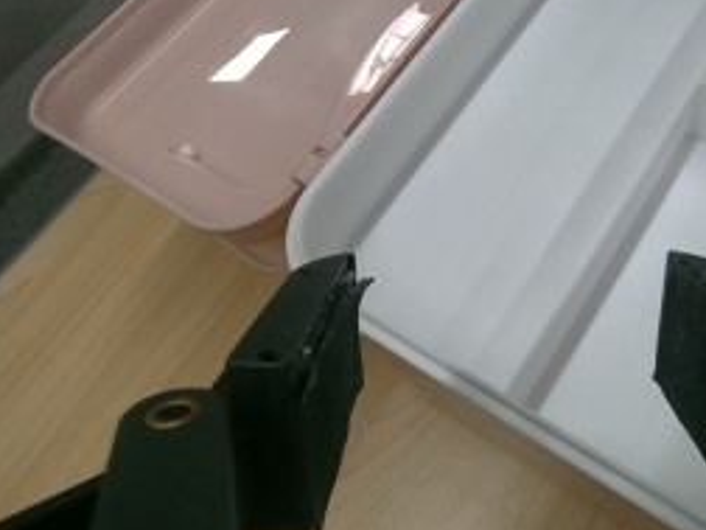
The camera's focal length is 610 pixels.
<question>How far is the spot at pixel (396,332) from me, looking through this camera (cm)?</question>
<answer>That's 17.9 cm.</answer>
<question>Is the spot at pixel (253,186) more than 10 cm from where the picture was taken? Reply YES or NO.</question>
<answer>YES</answer>
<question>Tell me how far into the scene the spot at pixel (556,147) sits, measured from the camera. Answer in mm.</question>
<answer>Close to 186 mm.</answer>
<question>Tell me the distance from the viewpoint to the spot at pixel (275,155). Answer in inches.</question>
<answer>That's 9.5 in.</answer>
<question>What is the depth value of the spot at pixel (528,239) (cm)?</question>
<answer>That's 17.7 cm.</answer>
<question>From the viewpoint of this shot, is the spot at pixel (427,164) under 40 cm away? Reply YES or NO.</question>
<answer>YES</answer>
